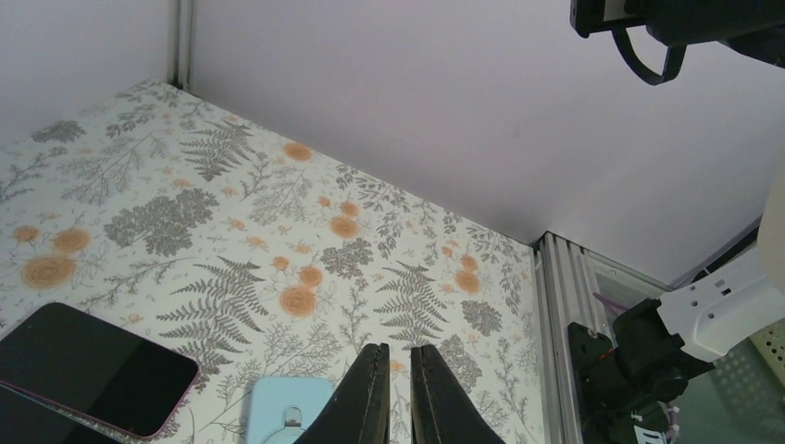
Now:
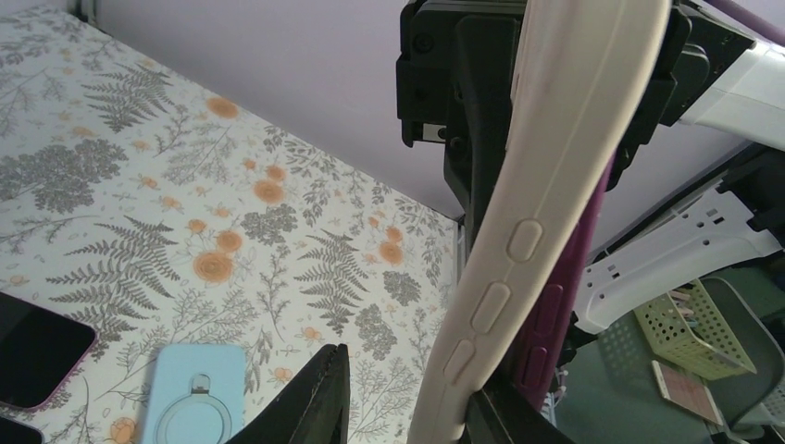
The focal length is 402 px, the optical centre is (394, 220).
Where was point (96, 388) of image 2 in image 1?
[200, 419]
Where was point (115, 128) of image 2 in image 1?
[207, 177]
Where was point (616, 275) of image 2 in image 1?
[726, 291]
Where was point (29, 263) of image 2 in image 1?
[142, 302]
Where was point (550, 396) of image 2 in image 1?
[661, 436]
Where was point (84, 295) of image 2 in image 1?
[187, 331]
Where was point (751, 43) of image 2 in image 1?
out of view
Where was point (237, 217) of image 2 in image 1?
[316, 253]
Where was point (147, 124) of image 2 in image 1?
[233, 172]
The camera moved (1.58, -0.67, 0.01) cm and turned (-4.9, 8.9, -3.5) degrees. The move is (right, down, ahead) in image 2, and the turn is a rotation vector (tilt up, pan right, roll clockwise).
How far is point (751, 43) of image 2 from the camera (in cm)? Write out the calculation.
Same point in image 1: out of view, so can't triangulate
Depth ≈ 21.1 cm
